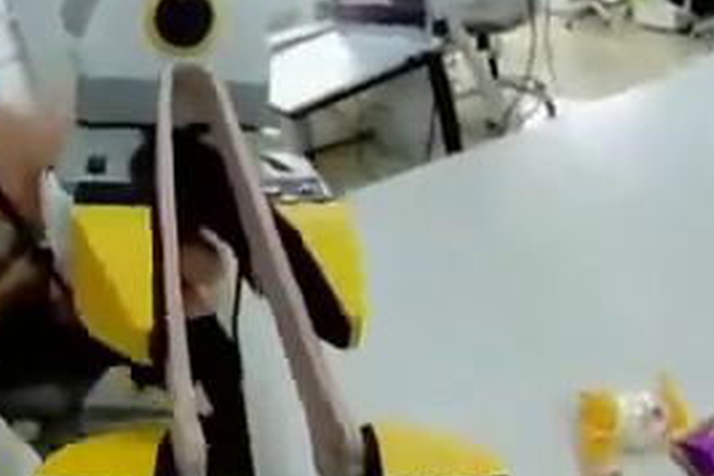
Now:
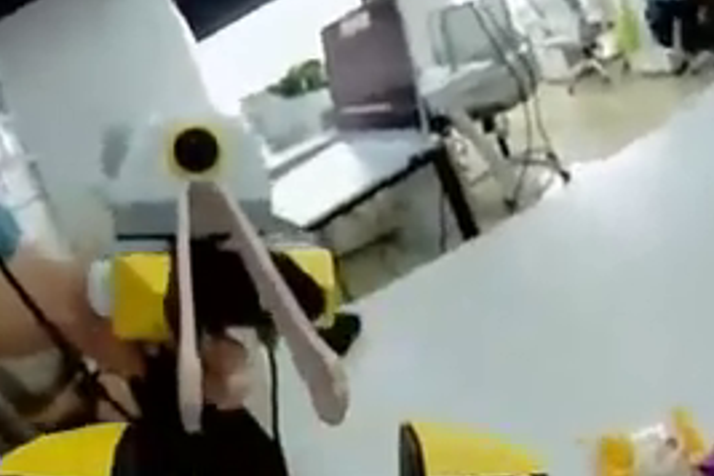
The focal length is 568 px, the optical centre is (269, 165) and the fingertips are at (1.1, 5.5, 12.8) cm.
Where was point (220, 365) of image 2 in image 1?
[194, 275]
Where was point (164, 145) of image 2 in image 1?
[147, 4]
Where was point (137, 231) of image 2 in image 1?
[109, 118]
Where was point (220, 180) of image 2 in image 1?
[209, 59]
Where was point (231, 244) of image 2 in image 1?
[212, 139]
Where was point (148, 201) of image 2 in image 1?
[124, 77]
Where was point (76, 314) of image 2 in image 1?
[30, 186]
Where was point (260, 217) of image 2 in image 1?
[247, 106]
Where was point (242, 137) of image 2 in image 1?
[239, 5]
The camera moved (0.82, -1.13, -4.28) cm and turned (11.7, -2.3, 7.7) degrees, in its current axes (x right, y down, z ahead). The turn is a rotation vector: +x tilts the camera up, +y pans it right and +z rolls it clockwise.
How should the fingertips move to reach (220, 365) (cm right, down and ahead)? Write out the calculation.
Match in image 1: (194, 275)
Lens distortion: too large to triangulate
Estimated depth ≈ 25.0 cm
Right of the camera ≈ -2.3 cm
Down from the camera ≈ 9.2 cm
Offset = (right, down, depth) - fingertips = (-2.3, 9.2, 25.0) - (1.1, 5.5, 12.8) = (-3.4, 3.7, 12.2) cm
Between the fingers? no
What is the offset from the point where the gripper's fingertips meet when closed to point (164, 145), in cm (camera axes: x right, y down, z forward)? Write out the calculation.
Match in image 1: (147, 4)
Lens distortion: too large to triangulate
Estimated depth ≈ 26.9 cm
Right of the camera = (x - centre x) * depth / focal length = (164 - 269) * 26.9 / 568 = -5.0 cm
Down from the camera = (y - centre y) * depth / focal length = (145 - 165) * 26.9 / 568 = -0.9 cm
Offset = (right, down, depth) - fingertips = (-5.0, -0.9, 26.9) - (1.1, 5.5, 12.8) = (-6.1, -6.4, 14.1) cm
Between the fingers? no
